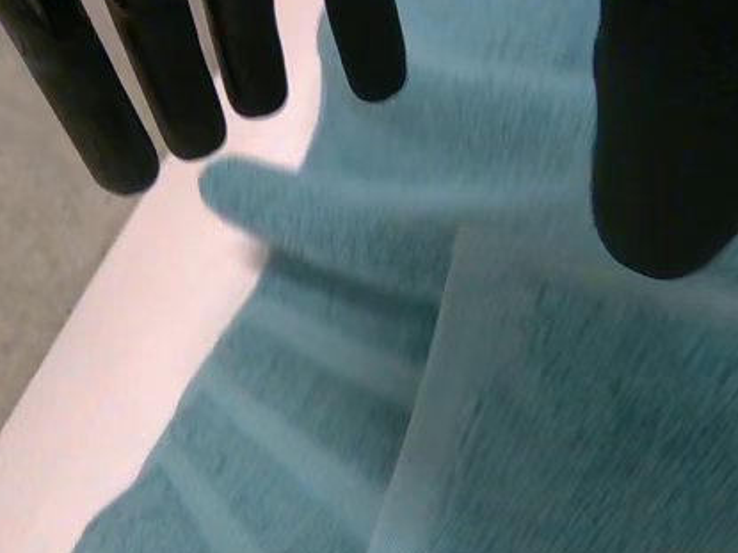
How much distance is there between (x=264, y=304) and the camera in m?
0.329

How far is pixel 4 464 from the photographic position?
0.509 meters

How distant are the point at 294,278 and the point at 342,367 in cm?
6.2

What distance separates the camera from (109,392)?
0.440 m

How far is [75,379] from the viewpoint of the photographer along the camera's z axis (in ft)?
1.611

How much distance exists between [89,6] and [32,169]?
0.471ft

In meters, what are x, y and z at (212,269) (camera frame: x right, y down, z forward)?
(-0.094, -0.005, 0.416)

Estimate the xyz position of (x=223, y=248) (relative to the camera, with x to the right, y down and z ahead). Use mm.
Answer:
(-88, -18, 420)

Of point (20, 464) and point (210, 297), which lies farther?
point (20, 464)

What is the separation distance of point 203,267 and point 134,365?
7.5cm

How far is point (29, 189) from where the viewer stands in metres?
0.544

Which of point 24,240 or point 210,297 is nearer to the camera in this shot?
point 210,297

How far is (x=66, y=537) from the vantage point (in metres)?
0.384

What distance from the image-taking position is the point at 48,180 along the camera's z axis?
0.552 metres

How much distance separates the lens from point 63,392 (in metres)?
0.494

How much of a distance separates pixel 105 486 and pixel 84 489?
0.079 ft

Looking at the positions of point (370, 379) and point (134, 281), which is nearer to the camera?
point (370, 379)
